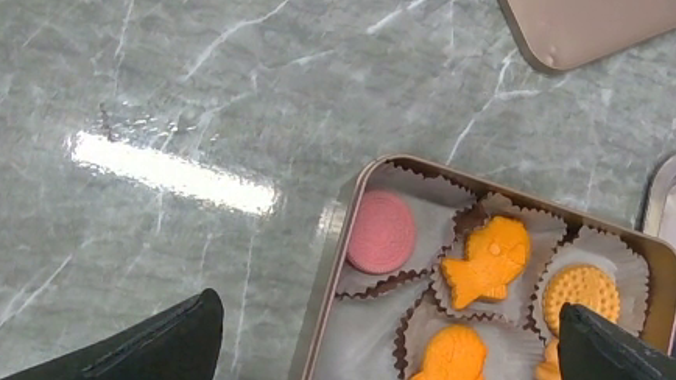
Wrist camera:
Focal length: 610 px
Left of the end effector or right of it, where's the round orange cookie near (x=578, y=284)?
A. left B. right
B
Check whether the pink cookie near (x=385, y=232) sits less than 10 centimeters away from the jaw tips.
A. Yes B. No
B
